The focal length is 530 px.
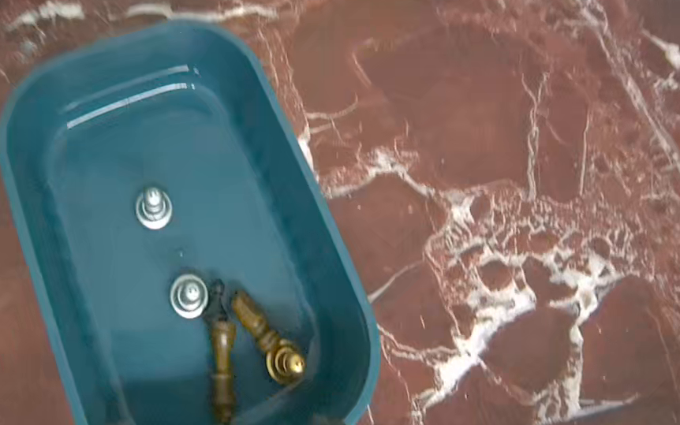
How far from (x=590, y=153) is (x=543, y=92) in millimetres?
56

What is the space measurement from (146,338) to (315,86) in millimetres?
211

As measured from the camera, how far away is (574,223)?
0.452 meters

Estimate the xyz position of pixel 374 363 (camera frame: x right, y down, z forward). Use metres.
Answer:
(0.015, 0.074, 0.310)

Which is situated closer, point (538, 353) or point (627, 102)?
point (538, 353)

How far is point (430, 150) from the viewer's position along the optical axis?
427mm

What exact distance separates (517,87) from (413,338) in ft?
0.693

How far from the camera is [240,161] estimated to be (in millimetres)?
370

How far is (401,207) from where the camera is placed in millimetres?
409

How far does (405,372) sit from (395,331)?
0.080ft

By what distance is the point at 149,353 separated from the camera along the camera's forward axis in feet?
1.069

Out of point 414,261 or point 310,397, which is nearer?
point 310,397

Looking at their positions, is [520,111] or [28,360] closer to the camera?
[28,360]

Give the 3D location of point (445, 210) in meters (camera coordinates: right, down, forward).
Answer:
(0.072, -0.004, 0.420)

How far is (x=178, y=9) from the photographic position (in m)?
0.384

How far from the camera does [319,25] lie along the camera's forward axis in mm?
421

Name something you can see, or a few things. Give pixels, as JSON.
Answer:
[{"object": "teal storage box", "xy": [35, 180]}]

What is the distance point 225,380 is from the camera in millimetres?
328
